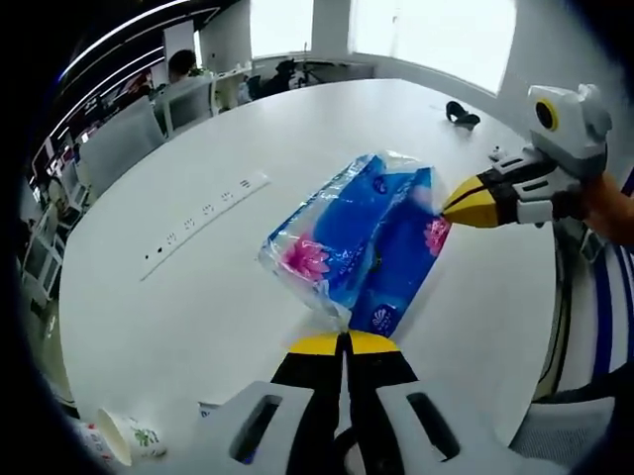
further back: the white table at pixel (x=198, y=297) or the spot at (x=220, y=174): the spot at (x=220, y=174)
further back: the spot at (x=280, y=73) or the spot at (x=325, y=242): the spot at (x=280, y=73)
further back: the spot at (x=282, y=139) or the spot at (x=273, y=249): the spot at (x=282, y=139)
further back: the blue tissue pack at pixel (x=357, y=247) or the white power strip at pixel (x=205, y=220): the white power strip
